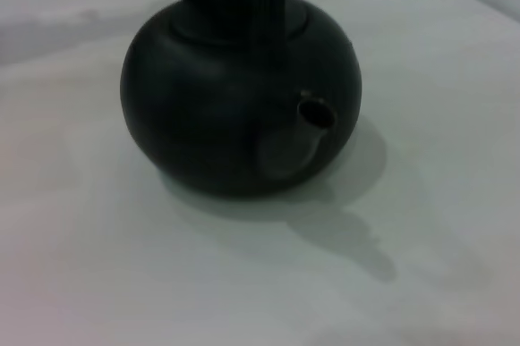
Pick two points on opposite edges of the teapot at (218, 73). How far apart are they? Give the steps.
True size ≈ 12.5 cm
Endpoints: (122, 73), (360, 73)
Size in pixels = 360 - 122 = 238 px
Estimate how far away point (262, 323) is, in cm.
23.6
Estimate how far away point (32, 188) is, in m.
0.307
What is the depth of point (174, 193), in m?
0.304
